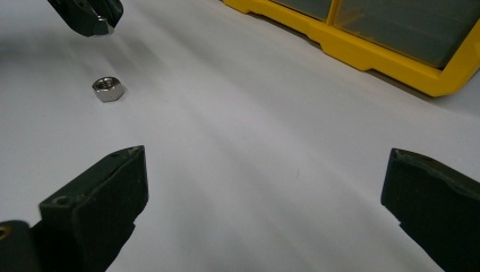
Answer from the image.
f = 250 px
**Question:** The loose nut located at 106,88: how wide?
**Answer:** ~2 cm.

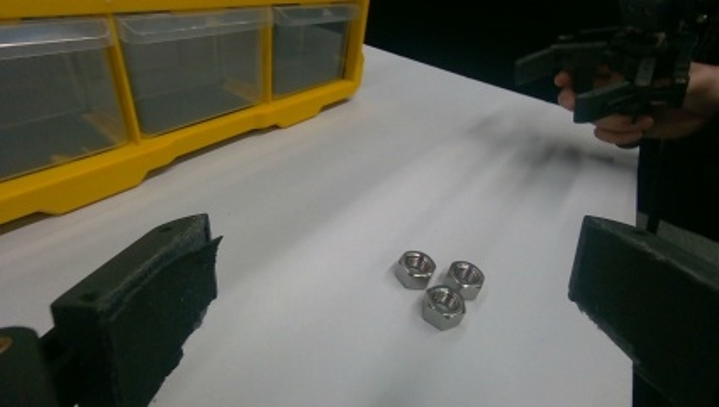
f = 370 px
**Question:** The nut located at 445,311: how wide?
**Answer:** ~2 cm.

